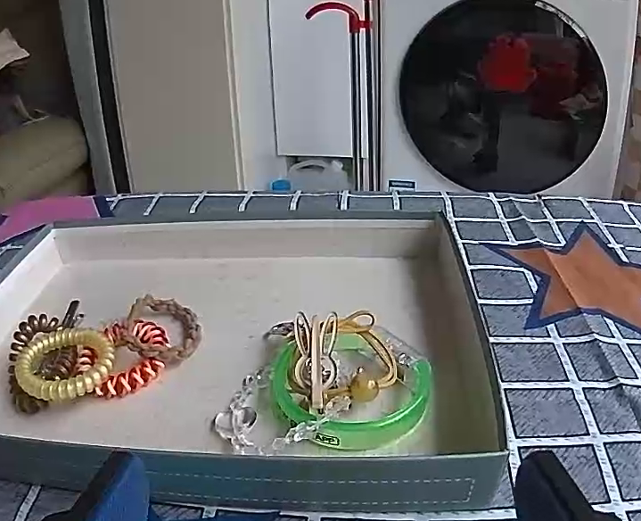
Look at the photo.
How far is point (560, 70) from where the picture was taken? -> 113.1 cm
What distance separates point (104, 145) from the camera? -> 113.2 cm
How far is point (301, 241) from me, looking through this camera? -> 37.8 cm
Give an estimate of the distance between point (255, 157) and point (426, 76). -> 43.3 cm
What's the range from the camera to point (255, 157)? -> 121.6 cm
